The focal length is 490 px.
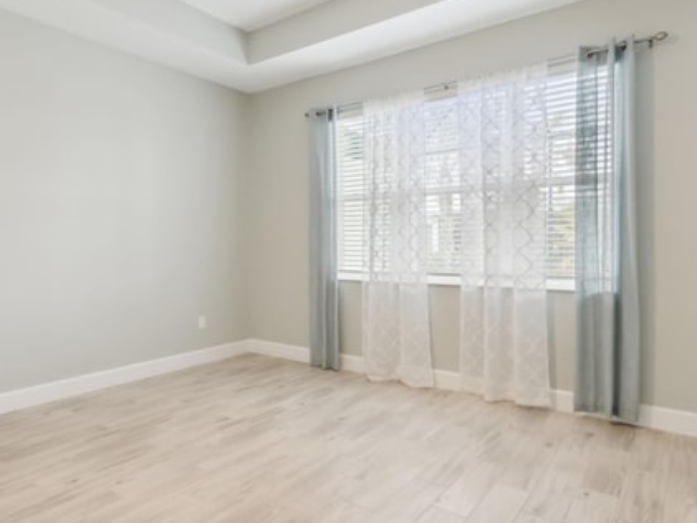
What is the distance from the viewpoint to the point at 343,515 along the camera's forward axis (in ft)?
6.76

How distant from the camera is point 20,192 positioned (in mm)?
3134

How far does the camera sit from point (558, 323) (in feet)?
11.5

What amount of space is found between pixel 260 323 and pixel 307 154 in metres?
1.81

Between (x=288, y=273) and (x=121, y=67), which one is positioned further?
(x=288, y=273)

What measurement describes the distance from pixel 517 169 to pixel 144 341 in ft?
10.7

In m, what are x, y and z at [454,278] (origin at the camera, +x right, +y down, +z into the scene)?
(0.80, 0.13, 3.92)

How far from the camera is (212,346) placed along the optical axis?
4.68 meters

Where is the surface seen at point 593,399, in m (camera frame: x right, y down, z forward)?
(1.53, 0.88, 3.32)

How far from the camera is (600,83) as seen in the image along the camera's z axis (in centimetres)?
327

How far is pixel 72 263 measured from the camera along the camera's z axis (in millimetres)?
3467

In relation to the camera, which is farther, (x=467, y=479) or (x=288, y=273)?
(x=288, y=273)

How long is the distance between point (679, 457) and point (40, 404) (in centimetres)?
392

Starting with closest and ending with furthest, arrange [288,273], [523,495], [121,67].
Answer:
[523,495] < [121,67] < [288,273]

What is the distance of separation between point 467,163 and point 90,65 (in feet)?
9.85

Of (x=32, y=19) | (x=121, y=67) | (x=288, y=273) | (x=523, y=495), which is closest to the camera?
(x=523, y=495)

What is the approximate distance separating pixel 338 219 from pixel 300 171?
0.65 m

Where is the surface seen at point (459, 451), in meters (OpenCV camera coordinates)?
(0.59, 1.04, 2.78)

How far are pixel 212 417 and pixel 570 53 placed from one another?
3397 millimetres

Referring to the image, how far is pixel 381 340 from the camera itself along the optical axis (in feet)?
13.8

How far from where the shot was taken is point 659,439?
9.96 ft

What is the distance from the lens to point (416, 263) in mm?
4035

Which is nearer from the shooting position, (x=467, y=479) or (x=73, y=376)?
(x=467, y=479)
